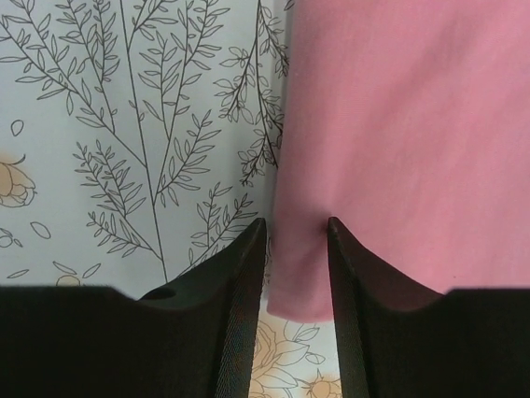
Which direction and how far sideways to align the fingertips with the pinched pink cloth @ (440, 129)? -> right 5.7 centimetres
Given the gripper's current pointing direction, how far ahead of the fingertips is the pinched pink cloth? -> 2.6 centimetres
